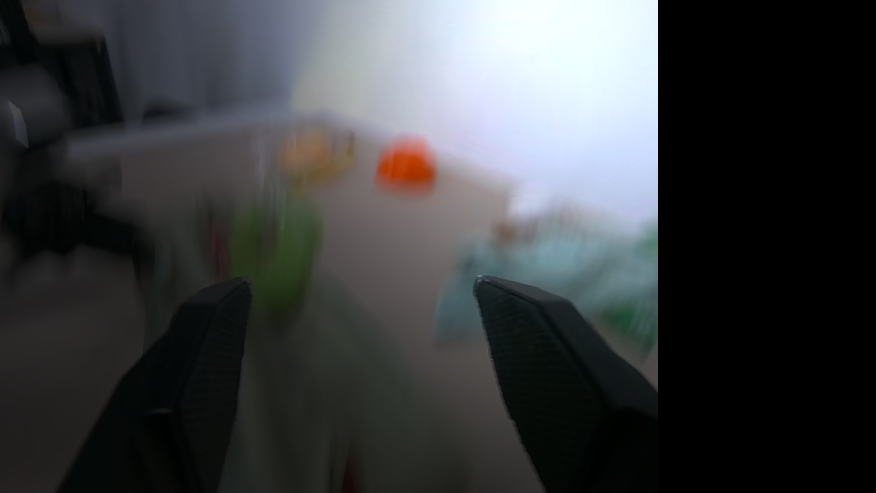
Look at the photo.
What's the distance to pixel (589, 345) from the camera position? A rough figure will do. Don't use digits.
three inches
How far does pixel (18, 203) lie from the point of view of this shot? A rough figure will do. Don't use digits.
eleven inches
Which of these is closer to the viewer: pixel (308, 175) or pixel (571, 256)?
pixel (571, 256)
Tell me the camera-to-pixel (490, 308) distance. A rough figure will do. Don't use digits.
four inches
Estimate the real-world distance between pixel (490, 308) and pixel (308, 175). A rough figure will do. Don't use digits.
twenty-three inches
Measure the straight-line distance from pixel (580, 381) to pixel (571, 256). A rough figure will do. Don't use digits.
sixteen inches
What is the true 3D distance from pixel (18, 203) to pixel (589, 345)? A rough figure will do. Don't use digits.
thirteen inches
